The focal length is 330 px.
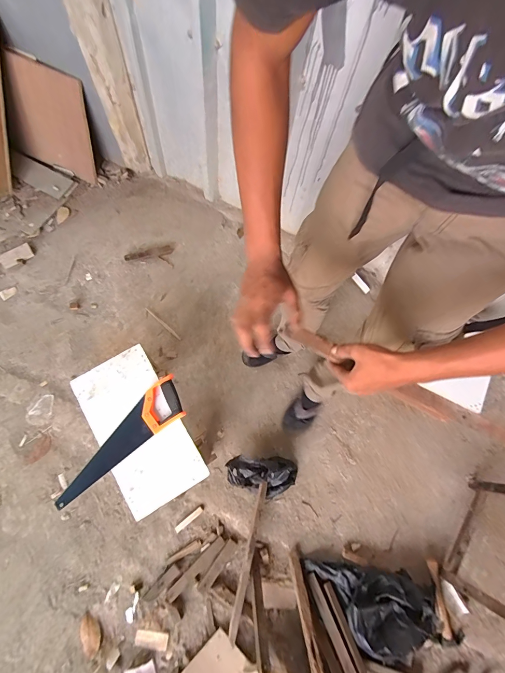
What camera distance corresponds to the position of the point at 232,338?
4.209ft

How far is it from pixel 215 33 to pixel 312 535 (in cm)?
146.5

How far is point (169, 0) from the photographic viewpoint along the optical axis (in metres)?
0.954

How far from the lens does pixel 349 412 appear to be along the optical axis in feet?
3.990

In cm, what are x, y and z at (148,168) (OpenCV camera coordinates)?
(-45.8, -72.4, 145.4)

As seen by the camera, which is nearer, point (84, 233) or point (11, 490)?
point (11, 490)

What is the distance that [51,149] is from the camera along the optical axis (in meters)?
1.345

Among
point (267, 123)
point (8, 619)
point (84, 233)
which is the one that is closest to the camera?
point (267, 123)

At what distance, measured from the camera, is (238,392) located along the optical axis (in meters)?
1.213

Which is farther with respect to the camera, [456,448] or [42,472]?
[456,448]

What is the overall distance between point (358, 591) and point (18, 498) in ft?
3.648

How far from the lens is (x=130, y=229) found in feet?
4.537

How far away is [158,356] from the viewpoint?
1228 millimetres

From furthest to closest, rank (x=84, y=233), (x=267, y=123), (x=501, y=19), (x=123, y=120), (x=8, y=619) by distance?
(x=84, y=233) > (x=123, y=120) > (x=8, y=619) > (x=267, y=123) > (x=501, y=19)

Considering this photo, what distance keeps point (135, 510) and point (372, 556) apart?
761 mm

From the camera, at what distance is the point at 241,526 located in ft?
3.479

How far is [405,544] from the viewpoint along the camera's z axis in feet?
3.533

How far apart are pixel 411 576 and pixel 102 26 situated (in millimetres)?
1878

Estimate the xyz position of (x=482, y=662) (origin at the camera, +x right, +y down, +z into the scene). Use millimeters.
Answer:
(691, 990, 997)

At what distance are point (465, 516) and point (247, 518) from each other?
2.368 ft

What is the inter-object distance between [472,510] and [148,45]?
1773 millimetres

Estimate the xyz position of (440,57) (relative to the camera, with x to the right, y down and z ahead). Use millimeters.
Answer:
(141, -209, 268)

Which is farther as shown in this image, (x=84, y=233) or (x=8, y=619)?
(x=84, y=233)
